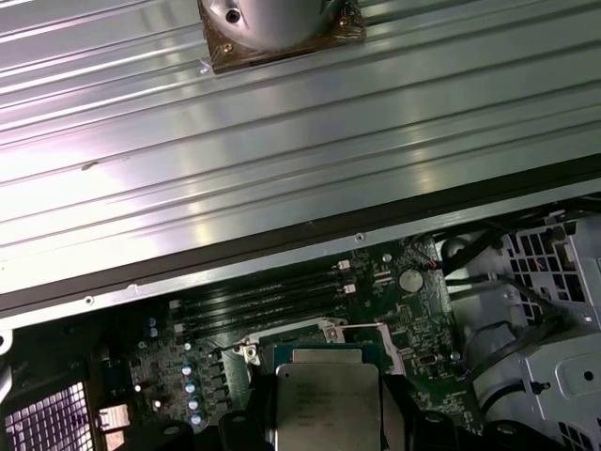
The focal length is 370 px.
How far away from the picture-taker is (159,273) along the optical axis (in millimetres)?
183

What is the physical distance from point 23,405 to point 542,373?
1.066ft

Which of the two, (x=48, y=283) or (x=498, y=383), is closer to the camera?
(x=48, y=283)

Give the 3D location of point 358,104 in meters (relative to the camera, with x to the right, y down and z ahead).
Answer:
(0.058, -0.127, 0.373)

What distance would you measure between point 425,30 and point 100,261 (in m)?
0.403

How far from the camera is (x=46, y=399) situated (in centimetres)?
24.9

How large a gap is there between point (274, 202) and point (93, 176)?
0.614ft

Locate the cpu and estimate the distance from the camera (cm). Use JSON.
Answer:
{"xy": [327, 402], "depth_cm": 14.4}

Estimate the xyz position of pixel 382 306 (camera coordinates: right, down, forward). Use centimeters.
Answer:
(7.1, 6.6, 32.3)

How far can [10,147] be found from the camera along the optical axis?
1.244 ft

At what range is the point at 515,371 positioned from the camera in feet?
1.069

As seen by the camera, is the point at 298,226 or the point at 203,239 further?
the point at 203,239

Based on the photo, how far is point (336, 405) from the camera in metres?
0.144

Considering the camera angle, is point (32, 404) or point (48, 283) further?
point (32, 404)

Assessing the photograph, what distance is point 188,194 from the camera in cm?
36.9

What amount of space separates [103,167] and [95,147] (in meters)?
0.023

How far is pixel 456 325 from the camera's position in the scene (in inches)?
12.57

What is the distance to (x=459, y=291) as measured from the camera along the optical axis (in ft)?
1.110
